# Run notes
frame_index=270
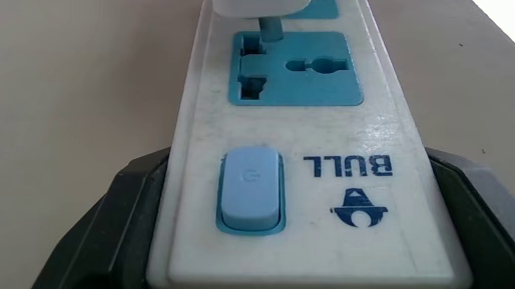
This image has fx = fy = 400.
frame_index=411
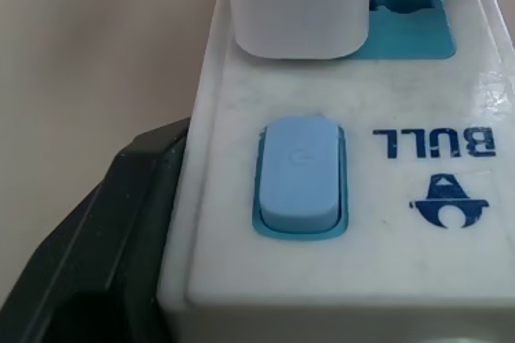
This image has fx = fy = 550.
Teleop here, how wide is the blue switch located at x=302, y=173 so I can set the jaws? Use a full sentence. The blue switch located at x=302, y=173 is approximately 1.3 centimetres in width.
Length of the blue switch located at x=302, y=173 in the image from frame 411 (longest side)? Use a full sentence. At its longest, the blue switch located at x=302, y=173 in the image from frame 411 measures roughly 1.8 centimetres.
